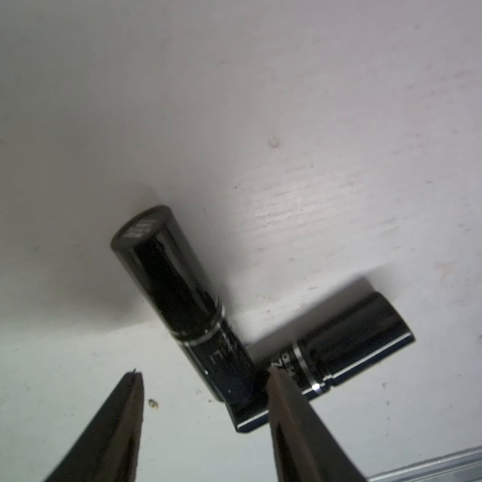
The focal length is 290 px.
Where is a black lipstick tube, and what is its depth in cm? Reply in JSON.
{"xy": [149, 245], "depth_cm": 7.8}
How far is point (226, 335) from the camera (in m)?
0.098
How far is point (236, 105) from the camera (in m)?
0.082
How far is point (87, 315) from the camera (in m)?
0.109
